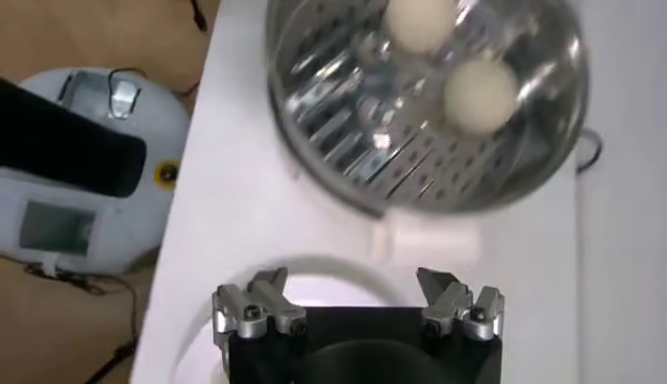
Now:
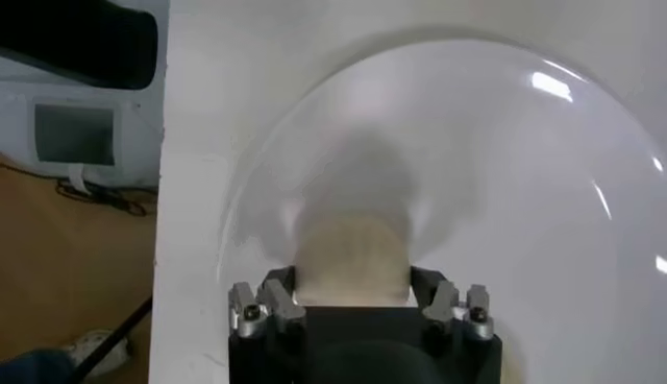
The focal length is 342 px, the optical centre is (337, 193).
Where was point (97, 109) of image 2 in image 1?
[82, 209]
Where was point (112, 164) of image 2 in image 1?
[84, 255]
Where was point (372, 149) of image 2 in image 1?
hidden
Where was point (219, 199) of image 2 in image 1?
[177, 345]
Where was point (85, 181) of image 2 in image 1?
[57, 266]
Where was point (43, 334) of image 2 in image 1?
out of view
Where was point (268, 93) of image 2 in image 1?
[215, 283]
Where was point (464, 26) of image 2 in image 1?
[328, 254]
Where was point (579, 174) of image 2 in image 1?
hidden
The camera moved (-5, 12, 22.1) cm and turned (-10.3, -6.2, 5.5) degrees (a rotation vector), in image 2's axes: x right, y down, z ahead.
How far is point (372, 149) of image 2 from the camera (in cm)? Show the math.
Match in image 1: hidden, so can't triangulate
Depth by eye ≈ 23.7 cm
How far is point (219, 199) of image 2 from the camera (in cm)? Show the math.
Match in image 1: (177, 345)
Lens distortion: small
Corrected for the turn = (177, 345) rotated by (10.3, 6.2, -5.5) degrees = (239, 283)
Shift in y = 283 − 199 = 84 px
Pixels from centre = 283 − 193 = 90 px
Depth = (focal length × move down − pixels from centre × move ahead) / shift = (342 × 12 − 90 × 22.1) / 84 = (4104 − 1989) / 84 = 2115 / 84 = 25.2 cm
